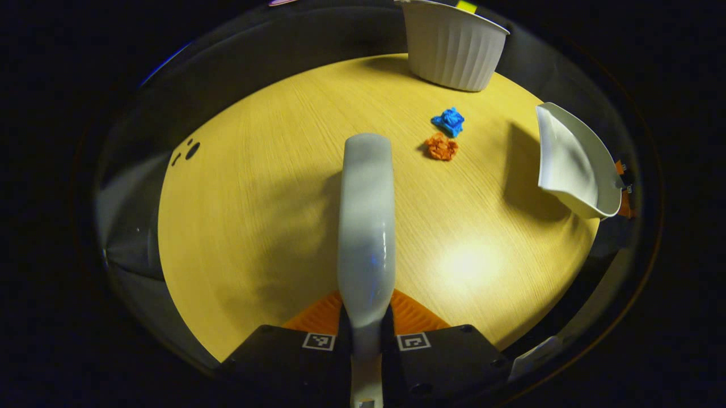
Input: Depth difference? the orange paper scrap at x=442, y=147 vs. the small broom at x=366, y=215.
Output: 64 mm
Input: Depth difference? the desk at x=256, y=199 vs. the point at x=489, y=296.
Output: 62 mm
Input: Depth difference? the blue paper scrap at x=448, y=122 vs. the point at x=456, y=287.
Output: 52 mm
